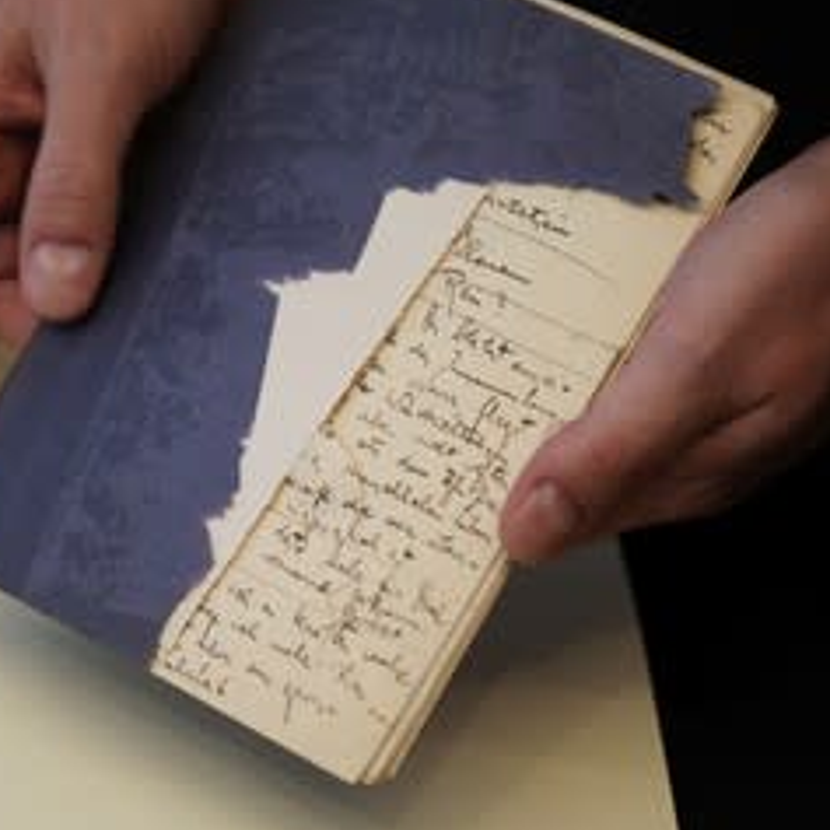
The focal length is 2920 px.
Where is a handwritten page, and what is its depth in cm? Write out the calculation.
Position in the image: (418, 474)
Edges: (250, 719), (607, 201)
Apparent size = √((607 − 250)² + (719 − 201)²) = 629 px
Actual size ≈ 15.7 cm
Depth = focal length × actual size / apparent size = 2920 × 15.7 / 629 = 72.9 cm
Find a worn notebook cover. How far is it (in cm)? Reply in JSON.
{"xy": [274, 222], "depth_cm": 75.9}
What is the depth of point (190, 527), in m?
0.736
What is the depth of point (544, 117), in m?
0.743
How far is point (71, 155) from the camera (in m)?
0.777
